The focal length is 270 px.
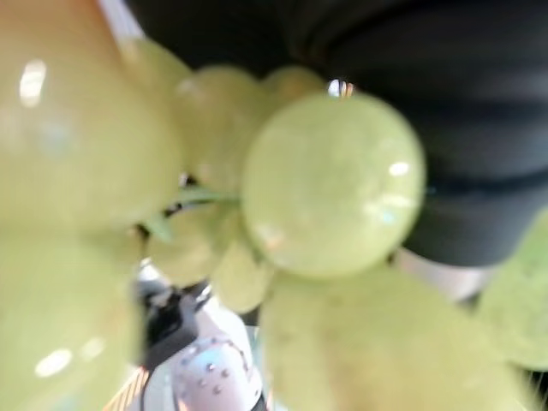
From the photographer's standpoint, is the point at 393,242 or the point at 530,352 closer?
the point at 393,242

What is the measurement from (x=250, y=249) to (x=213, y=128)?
1.22 inches

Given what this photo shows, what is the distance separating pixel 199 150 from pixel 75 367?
0.164 feet

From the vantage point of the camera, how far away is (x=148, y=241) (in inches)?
2.06

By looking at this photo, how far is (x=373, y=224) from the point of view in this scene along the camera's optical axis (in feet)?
0.15

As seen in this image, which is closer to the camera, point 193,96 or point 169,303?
point 193,96

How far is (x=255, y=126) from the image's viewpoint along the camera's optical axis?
0.06 metres

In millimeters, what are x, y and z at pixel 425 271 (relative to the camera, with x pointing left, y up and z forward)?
(-37, -13, 68)

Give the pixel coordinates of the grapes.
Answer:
[330, 183]

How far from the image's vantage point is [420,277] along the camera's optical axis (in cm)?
6.3

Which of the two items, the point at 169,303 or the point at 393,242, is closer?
the point at 393,242

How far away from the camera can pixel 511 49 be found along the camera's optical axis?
0.123 feet

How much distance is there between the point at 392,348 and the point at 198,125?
0.06 metres

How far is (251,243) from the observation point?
6.3cm

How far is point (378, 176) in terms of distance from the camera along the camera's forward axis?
0.04 metres

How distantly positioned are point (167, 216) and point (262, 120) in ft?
0.10

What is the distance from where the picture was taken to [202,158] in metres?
0.07

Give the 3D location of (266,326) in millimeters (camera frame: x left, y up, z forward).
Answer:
(3, -23, 59)
